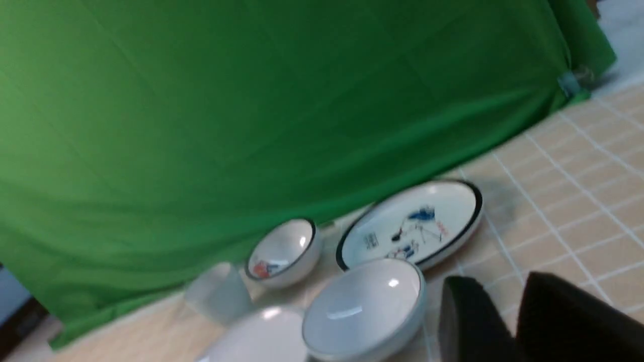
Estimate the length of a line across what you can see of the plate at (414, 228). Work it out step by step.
Physical size ~ 18.5 cm
Edge pixels: (338, 263), (482, 199)
Size in the image = sqrt((482 - 338)**2 + (263 - 199)**2) = 158 px
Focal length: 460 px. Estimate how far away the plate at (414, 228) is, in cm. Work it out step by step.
Depth = focal length * physical size / size in the image = 460 * 18.5 / 158 = 53.9 cm
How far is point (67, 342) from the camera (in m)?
0.884
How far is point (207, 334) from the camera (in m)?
0.629
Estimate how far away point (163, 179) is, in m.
0.741
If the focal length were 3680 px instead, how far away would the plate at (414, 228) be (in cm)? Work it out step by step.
Depth = focal length * physical size / size in the image = 3680 * 18.5 / 158 = 430.9 cm
